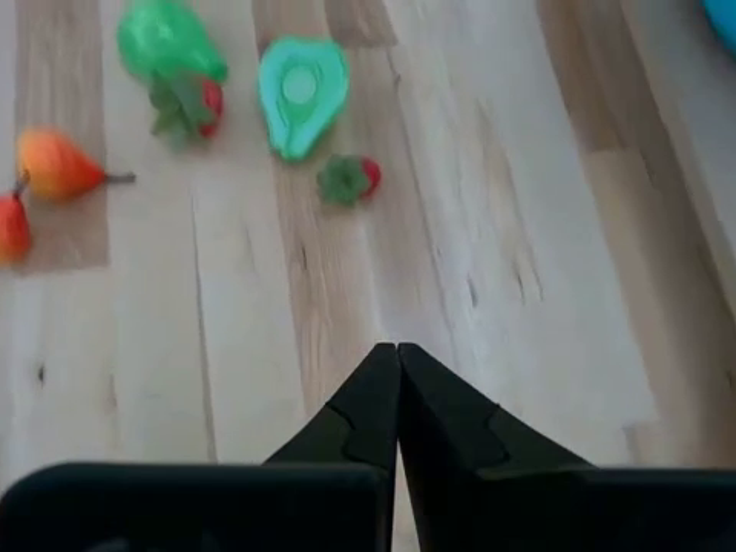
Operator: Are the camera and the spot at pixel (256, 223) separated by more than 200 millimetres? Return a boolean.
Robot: True
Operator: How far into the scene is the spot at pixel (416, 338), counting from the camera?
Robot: 255 millimetres, roughly.
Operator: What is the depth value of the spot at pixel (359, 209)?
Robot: Depth: 270 millimetres.
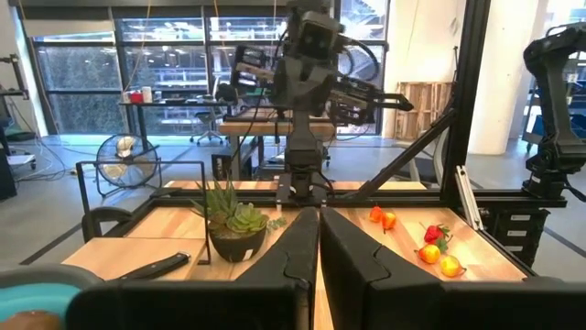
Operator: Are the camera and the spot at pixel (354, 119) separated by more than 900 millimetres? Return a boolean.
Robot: False
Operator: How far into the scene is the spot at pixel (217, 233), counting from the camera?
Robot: 497 millimetres, roughly.
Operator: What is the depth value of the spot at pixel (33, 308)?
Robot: Depth: 282 millimetres.
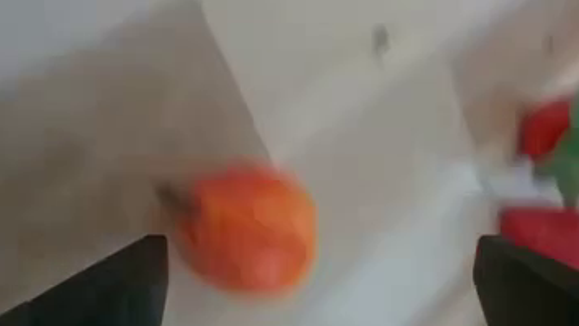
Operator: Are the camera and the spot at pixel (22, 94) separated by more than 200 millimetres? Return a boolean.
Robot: False
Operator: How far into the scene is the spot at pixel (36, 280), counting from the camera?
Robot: 105 millimetres, roughly.
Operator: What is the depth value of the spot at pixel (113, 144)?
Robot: Depth: 111 millimetres.
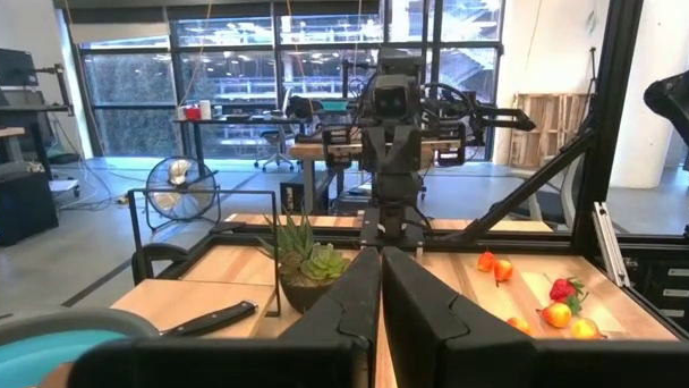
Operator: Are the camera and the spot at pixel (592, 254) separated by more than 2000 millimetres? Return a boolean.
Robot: False
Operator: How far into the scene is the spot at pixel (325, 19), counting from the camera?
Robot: 3791 millimetres, roughly.
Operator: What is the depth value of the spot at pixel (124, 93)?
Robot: Depth: 4418 millimetres.
